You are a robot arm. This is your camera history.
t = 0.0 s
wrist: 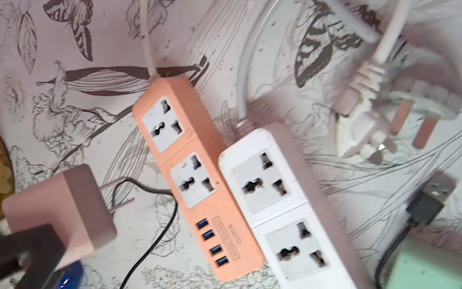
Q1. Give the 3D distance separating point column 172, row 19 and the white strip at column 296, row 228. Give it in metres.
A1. 0.190

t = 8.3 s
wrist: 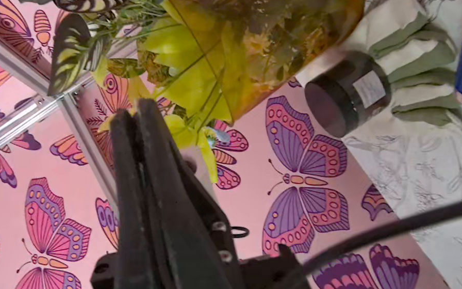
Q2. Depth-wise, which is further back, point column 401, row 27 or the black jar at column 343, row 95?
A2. black jar at column 343, row 95

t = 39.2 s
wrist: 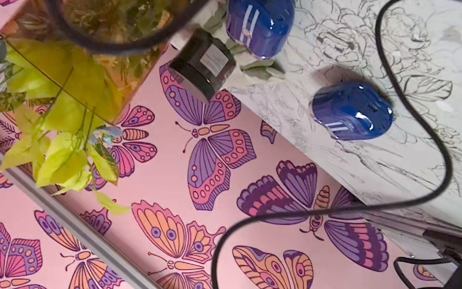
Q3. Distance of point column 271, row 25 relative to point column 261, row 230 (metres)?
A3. 0.535

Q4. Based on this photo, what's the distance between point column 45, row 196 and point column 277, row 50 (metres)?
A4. 0.589

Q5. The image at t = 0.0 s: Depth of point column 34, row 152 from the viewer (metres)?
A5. 0.432

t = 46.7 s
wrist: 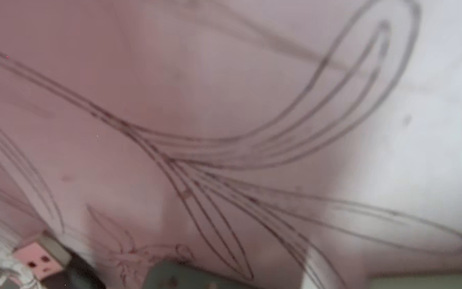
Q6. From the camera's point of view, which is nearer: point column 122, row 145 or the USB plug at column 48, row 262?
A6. point column 122, row 145

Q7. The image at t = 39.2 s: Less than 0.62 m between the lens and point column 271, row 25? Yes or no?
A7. yes

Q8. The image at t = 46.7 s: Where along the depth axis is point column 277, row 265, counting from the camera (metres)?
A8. 0.086

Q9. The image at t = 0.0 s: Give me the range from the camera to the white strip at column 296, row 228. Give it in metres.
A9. 0.240

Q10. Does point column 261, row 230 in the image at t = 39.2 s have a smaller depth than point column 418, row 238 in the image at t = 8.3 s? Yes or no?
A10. no

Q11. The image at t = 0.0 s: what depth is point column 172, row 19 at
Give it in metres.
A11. 0.300

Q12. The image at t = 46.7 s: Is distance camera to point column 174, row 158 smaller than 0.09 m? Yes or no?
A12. yes

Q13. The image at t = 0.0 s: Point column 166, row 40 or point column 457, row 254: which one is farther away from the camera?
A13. point column 166, row 40

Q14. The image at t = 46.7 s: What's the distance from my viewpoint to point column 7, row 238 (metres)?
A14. 0.099

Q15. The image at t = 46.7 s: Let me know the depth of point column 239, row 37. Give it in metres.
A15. 0.050

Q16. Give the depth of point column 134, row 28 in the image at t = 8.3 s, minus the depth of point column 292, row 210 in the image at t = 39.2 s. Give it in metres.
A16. -0.431

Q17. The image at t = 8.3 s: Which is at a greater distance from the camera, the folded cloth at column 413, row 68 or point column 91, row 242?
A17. point column 91, row 242

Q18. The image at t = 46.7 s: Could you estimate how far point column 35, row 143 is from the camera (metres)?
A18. 0.070

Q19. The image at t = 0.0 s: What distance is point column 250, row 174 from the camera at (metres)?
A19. 0.252

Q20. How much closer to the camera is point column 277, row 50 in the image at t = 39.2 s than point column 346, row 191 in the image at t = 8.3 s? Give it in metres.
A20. 0.370

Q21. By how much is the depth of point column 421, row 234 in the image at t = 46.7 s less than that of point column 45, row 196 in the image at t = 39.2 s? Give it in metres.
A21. 0.603

